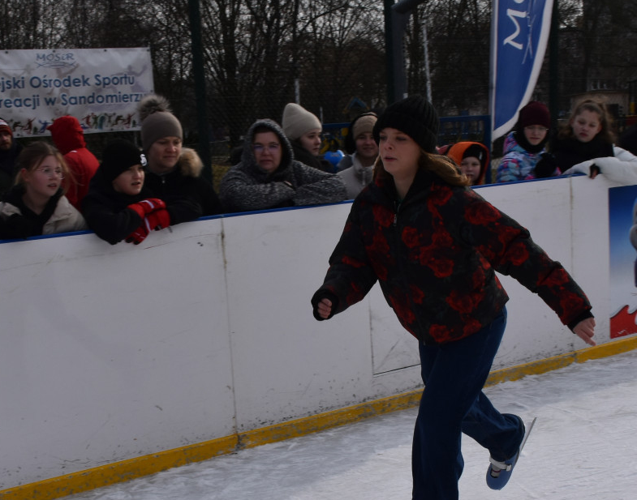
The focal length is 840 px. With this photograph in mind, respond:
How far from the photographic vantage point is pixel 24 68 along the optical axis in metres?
4.22

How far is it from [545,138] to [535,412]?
5.47 ft

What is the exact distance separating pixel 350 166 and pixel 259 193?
0.90 meters

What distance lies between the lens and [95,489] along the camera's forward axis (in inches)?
126

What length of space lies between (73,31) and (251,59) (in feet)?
3.43

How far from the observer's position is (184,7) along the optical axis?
468 cm

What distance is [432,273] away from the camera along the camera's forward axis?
2.44 meters

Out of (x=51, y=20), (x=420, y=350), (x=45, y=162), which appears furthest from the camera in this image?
(x=51, y=20)

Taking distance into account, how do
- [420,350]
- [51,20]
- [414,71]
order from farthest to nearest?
[414,71] → [51,20] → [420,350]

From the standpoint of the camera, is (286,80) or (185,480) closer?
(185,480)

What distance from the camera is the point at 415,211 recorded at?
2454 millimetres

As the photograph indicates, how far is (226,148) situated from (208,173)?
0.71 ft

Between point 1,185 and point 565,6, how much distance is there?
4747mm

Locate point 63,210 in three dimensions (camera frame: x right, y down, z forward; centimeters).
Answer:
(-100, -16, 326)

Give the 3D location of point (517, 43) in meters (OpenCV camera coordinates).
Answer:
(1.09, -1.14, 4.71)

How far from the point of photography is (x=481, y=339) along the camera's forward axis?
2510 millimetres

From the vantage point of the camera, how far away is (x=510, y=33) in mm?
4683

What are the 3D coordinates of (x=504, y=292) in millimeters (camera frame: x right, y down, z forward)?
(569, 132, 2603)

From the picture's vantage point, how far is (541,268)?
240 centimetres

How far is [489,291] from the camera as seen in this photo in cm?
252

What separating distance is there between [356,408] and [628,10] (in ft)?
16.1

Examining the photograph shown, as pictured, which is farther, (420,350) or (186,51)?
(186,51)

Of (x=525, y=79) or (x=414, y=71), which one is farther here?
(x=414, y=71)
